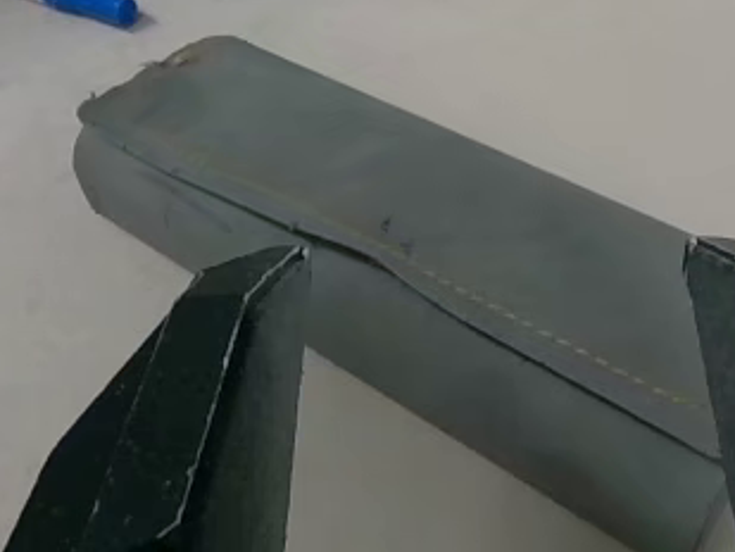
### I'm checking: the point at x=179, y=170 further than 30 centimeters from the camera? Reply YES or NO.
NO

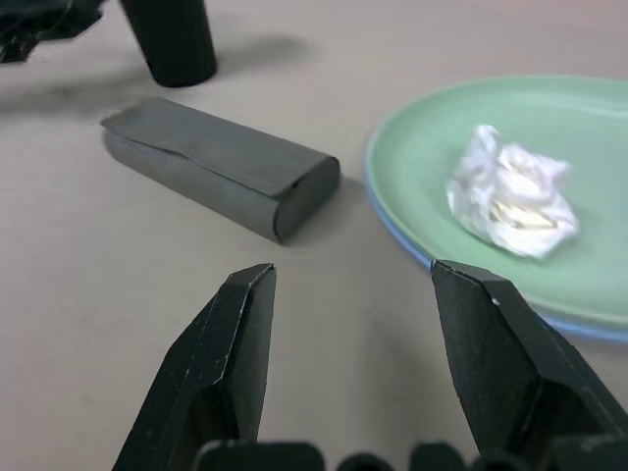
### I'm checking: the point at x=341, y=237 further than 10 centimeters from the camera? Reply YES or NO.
YES

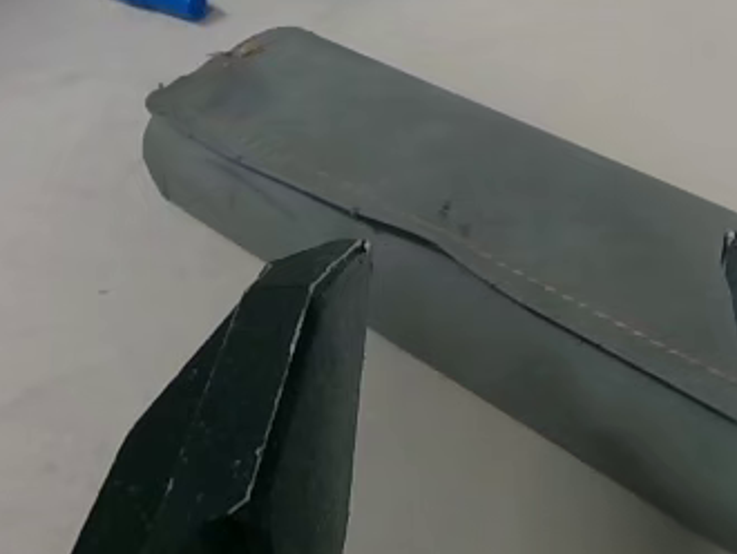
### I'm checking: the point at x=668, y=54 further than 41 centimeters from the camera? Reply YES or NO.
NO

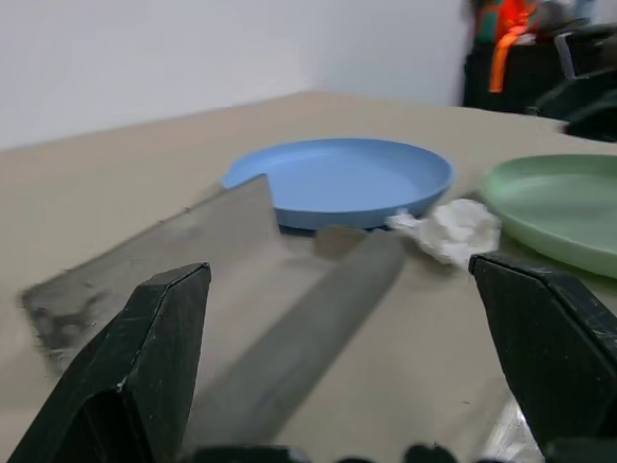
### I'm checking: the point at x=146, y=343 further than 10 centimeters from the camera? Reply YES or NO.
NO

